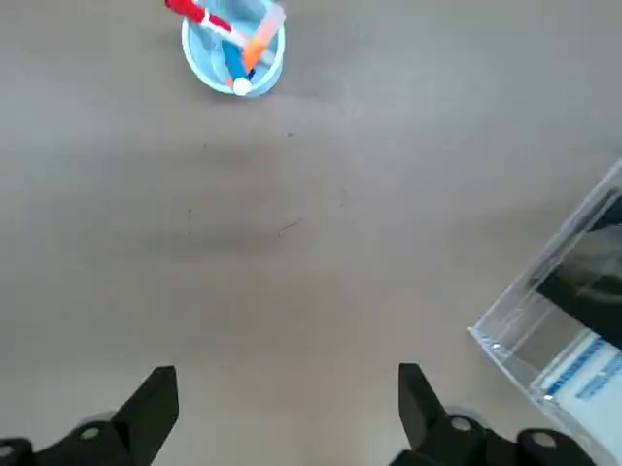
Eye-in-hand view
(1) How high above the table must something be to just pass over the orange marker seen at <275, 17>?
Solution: 11.2 centimetres
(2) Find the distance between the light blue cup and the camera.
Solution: 36.7 centimetres
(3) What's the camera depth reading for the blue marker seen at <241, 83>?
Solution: 31.8 centimetres
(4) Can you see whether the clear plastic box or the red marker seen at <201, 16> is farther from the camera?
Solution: the clear plastic box
